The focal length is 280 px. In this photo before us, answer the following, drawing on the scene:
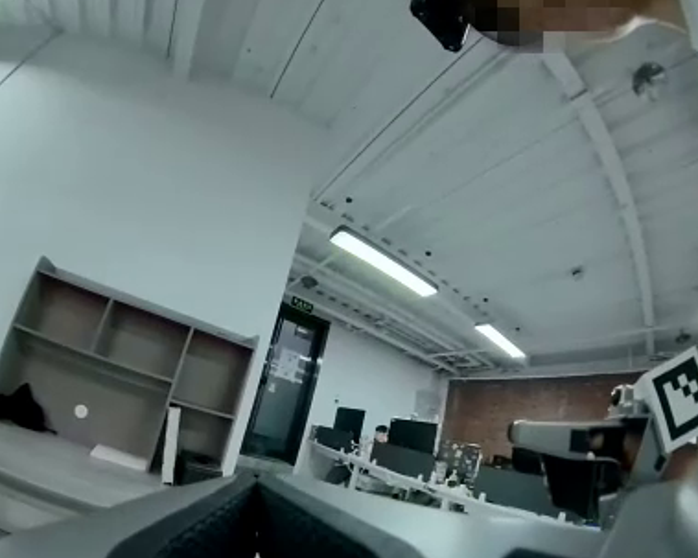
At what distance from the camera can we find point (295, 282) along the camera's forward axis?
3692 mm

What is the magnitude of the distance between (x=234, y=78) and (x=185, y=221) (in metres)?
1.197

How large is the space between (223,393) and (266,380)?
3105 millimetres

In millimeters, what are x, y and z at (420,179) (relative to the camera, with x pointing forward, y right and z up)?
(2273, 574, 772)

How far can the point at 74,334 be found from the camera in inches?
26.58

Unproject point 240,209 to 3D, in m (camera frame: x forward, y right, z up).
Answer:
(1.303, -0.511, 0.361)

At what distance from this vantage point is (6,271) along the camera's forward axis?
0.559 meters

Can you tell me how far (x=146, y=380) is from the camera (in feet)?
2.617

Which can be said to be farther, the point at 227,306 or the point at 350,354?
the point at 350,354

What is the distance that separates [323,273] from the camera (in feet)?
11.153

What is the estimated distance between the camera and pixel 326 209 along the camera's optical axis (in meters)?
2.685

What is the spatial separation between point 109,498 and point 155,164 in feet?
4.530

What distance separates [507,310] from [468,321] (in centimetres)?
56.0

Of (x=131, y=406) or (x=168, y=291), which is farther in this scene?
(x=168, y=291)

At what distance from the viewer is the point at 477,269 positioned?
10.358ft

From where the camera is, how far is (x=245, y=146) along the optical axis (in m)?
1.461

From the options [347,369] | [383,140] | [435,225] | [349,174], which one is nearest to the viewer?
[383,140]

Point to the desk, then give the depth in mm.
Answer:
(32, 459), 301 mm
